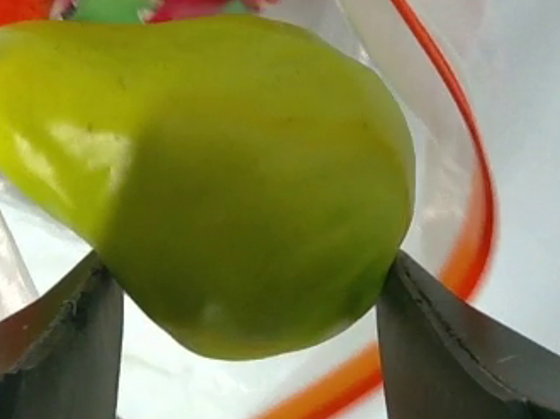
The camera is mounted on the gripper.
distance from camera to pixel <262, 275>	13 centimeters
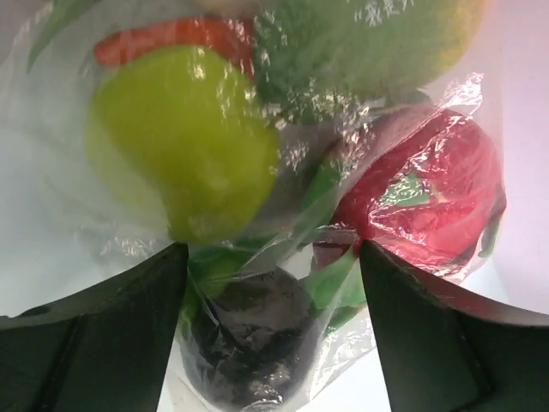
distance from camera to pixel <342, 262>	14 centimeters
